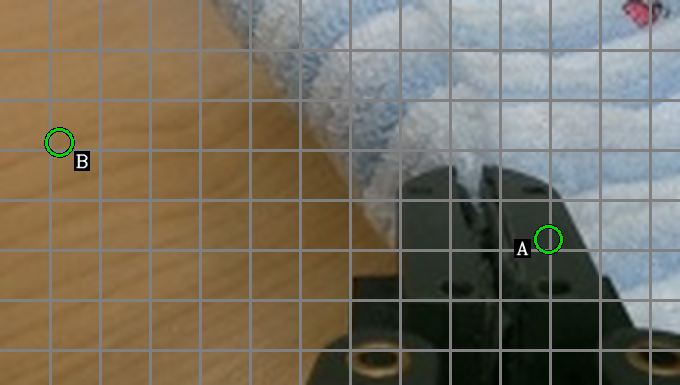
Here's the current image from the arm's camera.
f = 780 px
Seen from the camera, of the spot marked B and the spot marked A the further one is the spot marked B.
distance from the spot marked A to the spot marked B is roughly 16.6 centimetres
